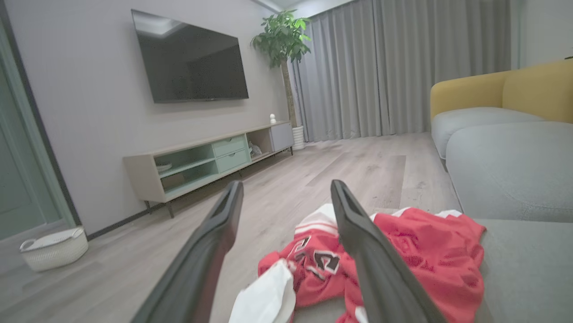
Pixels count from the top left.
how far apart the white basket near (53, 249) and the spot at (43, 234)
1.2 ft or so.
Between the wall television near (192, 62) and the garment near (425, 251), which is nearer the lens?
The garment is the nearer one.
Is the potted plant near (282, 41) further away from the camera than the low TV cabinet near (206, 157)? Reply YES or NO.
YES
